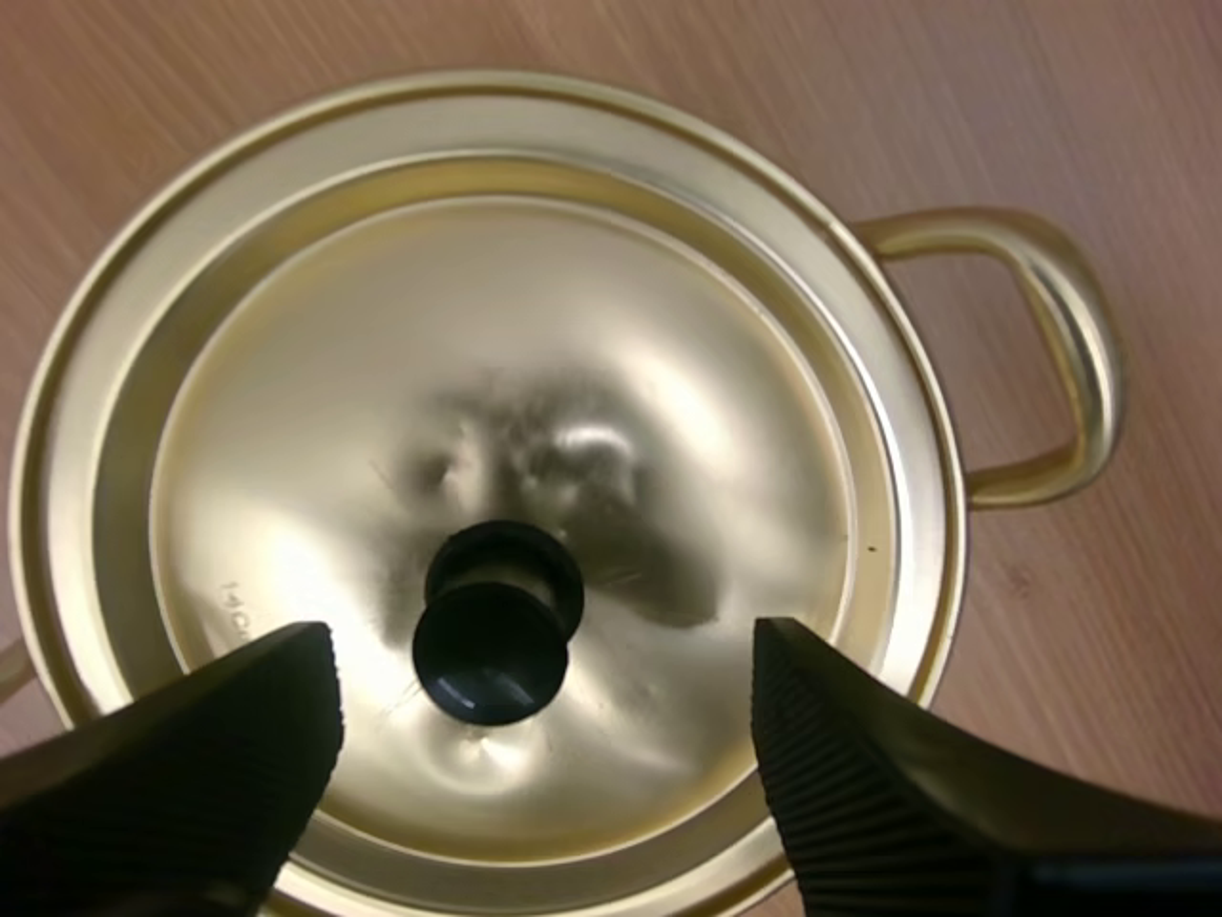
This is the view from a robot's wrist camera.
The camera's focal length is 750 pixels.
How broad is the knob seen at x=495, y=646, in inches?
0.9 inches
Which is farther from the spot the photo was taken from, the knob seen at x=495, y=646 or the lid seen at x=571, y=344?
the lid
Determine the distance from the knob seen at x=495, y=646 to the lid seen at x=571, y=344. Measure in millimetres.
55 millimetres
